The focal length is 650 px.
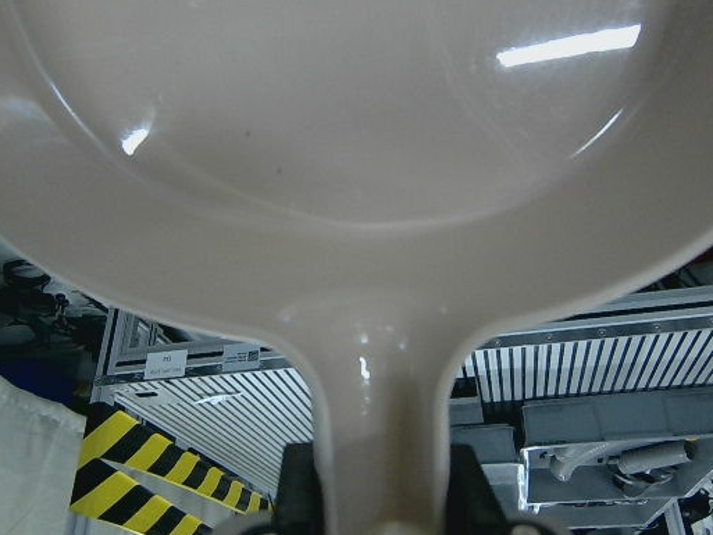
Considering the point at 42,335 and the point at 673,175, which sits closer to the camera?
the point at 673,175

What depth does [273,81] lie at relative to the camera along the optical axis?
0.626 feet

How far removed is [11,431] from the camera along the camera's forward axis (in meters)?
1.702

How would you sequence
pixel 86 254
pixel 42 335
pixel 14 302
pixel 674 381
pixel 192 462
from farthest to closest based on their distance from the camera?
pixel 42 335 → pixel 14 302 → pixel 192 462 → pixel 674 381 → pixel 86 254

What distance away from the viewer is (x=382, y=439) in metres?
0.145

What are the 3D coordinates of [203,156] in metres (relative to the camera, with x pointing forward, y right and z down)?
(0.196, -0.047, -0.034)

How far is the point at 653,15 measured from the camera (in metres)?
0.192

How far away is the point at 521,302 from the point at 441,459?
45 millimetres

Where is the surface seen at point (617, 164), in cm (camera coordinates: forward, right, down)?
(18.8, 7.5, -3.0)

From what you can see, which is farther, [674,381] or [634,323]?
[674,381]

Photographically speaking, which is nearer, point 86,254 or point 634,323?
point 86,254

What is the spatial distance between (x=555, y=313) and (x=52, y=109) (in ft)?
0.494

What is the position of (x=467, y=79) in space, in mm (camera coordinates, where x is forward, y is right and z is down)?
(194, 33, -56)

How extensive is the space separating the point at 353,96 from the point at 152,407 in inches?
46.04

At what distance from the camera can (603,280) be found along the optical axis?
0.513ft

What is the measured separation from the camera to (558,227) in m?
0.182

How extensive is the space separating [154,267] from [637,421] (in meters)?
1.159

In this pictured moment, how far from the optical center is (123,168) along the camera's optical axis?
7.56 inches

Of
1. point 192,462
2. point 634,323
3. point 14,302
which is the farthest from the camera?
point 14,302

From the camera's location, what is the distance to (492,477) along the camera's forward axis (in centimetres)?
126.0

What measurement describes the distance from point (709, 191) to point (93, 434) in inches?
45.34

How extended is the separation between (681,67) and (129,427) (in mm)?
1213

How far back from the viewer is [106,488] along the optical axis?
110.1 centimetres
